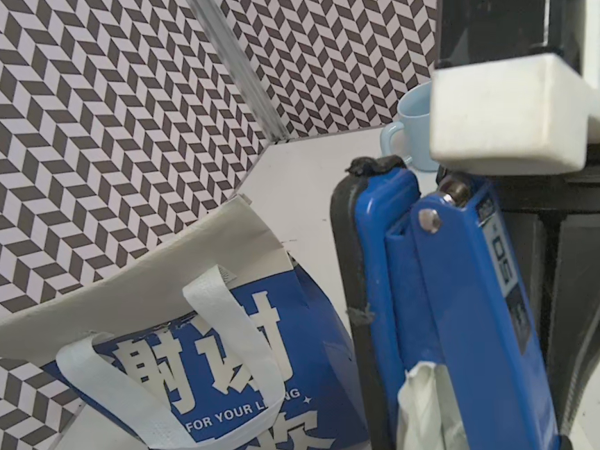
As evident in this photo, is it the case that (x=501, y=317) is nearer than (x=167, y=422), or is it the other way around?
(x=501, y=317)

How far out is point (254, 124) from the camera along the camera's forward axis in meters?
0.965

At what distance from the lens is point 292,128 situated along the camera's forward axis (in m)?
0.987

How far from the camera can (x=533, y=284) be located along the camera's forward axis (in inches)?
5.92

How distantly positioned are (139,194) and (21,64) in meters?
0.211

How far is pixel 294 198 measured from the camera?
29.93 inches

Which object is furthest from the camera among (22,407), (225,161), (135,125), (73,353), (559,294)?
(225,161)

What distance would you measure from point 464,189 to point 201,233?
22.5cm

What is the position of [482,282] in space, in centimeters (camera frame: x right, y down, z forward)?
(4.3, 1.3, 10.3)

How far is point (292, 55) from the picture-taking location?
0.871 metres

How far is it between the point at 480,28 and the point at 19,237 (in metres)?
0.663

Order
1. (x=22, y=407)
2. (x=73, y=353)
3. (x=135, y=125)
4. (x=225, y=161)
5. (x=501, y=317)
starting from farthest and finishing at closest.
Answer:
(x=225, y=161), (x=135, y=125), (x=22, y=407), (x=73, y=353), (x=501, y=317)

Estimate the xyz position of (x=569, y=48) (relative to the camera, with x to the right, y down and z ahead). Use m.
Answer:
(0.058, -0.035, 0.091)

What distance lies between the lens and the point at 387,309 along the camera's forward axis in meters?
0.118

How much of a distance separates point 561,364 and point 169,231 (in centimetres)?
72.3

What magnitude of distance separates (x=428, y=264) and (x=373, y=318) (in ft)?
0.068

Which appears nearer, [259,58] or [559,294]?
[559,294]

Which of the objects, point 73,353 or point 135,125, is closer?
point 73,353

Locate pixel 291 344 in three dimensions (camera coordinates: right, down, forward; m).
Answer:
(-0.003, 0.084, 0.354)

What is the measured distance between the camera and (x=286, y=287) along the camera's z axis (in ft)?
1.110

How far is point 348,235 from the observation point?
117mm

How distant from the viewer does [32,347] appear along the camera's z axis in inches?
13.52

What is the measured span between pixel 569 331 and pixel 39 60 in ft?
2.316
